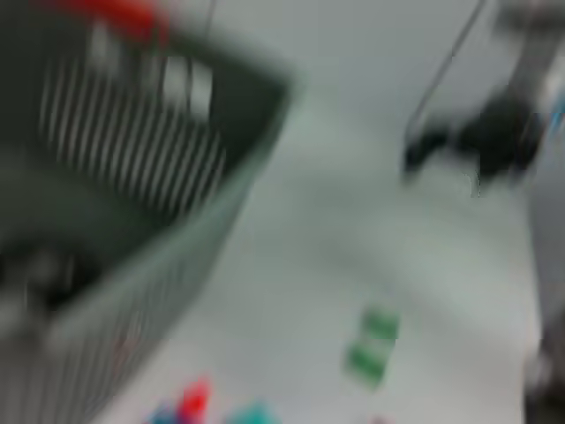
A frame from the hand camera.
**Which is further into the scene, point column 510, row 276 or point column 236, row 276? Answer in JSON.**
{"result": "point column 510, row 276"}

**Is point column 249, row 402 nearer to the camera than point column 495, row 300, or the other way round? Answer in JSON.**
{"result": "point column 249, row 402"}

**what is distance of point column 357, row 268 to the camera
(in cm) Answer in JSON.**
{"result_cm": 60.9}

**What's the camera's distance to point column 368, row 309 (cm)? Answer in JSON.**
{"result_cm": 55.1}

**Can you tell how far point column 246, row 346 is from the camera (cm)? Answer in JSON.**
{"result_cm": 44.8}

